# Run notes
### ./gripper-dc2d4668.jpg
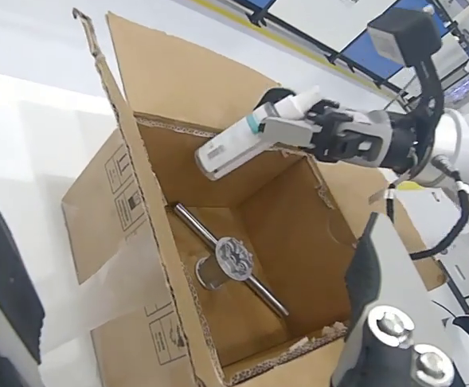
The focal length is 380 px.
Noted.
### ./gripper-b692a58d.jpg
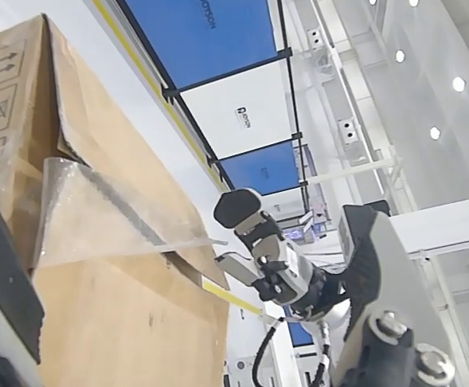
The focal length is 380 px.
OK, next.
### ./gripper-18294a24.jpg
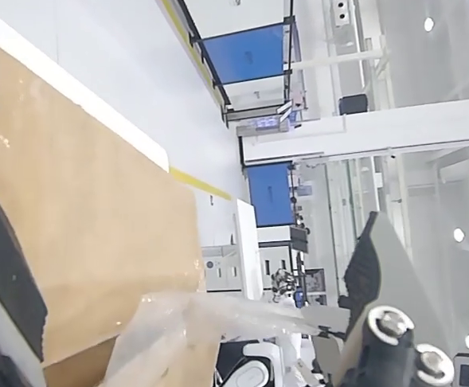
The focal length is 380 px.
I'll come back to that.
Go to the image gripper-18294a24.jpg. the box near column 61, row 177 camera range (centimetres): 15.6
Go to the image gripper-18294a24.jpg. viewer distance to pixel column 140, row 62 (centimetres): 251.0
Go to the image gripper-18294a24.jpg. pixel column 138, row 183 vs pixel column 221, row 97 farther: pixel column 221, row 97
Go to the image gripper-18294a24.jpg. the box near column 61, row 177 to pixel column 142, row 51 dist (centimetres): 263.8
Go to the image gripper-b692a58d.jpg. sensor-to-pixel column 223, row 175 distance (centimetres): 462.0
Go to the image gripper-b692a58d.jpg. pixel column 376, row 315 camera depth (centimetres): 8.9
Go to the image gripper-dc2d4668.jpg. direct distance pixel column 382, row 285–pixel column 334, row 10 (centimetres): 383.8
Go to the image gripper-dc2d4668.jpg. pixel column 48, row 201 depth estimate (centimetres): 40.8
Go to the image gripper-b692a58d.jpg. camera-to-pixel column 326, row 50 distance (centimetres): 615.3
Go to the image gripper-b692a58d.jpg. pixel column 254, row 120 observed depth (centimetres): 382.9
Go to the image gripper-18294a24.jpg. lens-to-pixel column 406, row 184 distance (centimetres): 657.3
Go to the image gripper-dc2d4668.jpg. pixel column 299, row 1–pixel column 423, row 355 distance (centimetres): 356.9
